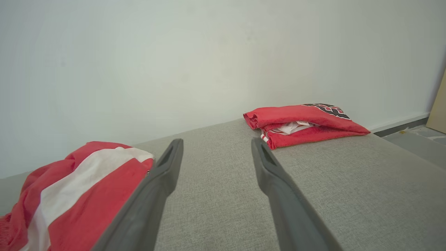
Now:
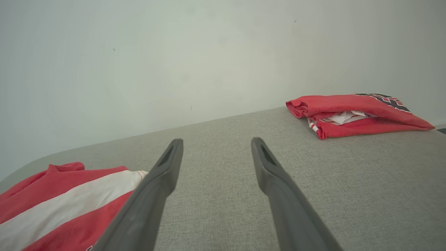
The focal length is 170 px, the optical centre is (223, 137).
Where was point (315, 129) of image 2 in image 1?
[266, 140]
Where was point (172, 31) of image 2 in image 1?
[127, 45]
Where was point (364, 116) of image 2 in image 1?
[308, 125]
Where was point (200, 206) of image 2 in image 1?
hidden
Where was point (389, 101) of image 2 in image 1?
[331, 110]
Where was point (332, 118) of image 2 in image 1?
[281, 129]
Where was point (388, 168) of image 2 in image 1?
[329, 174]
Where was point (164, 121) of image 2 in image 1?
[123, 137]
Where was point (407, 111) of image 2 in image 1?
[347, 118]
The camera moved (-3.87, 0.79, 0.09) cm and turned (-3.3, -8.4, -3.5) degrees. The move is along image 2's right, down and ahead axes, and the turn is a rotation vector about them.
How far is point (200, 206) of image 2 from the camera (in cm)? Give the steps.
Match in image 1: hidden, so can't triangulate
Estimated depth: about 22.1 cm
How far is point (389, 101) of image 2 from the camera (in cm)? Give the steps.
Match in image 1: (331, 110)
Lens distortion: too large to triangulate
Estimated depth: about 31.8 cm
